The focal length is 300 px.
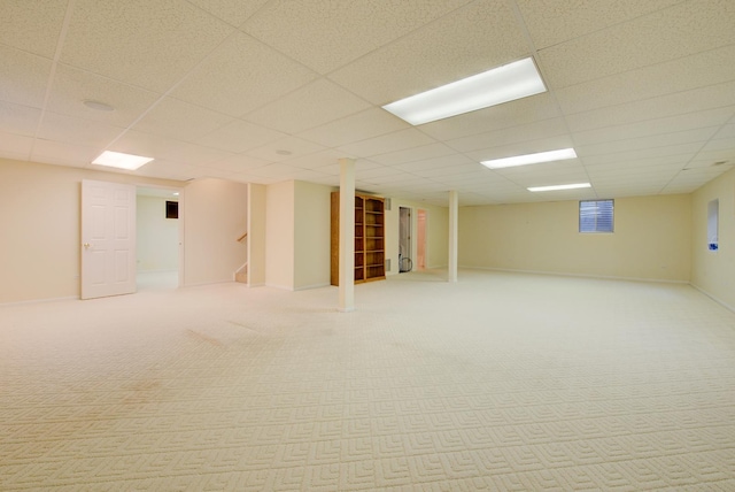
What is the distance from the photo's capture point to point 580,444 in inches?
68.9

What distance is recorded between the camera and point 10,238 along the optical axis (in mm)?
5023

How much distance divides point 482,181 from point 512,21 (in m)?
5.25

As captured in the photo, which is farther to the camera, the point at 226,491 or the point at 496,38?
the point at 496,38

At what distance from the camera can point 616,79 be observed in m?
2.29

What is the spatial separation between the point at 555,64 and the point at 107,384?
4.16 m

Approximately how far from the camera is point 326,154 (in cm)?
457

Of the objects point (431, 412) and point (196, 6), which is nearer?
point (196, 6)

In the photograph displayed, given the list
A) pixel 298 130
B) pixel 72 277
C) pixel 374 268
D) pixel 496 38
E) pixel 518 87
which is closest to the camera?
pixel 496 38

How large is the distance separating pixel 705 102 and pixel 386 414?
12.4ft

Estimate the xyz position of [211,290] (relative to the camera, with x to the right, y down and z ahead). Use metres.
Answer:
(-3.50, 0.99, 6.77)

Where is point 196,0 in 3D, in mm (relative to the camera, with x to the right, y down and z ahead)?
(-887, -1275, 1567)

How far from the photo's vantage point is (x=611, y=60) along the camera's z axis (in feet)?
6.69

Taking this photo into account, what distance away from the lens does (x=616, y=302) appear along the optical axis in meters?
5.57

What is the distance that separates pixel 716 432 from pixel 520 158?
391 cm

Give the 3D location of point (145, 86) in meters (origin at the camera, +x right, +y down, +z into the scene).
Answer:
(-1.84, -1.32, 2.49)

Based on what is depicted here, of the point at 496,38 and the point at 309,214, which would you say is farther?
the point at 309,214

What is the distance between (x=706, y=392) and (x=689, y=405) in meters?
0.37

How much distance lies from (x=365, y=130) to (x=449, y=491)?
3.26m

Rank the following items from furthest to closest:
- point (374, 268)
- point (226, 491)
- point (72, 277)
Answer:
point (374, 268)
point (72, 277)
point (226, 491)

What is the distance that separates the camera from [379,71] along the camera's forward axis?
2230 mm

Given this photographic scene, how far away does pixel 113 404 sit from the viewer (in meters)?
2.13

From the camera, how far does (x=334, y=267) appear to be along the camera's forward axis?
24.6 feet
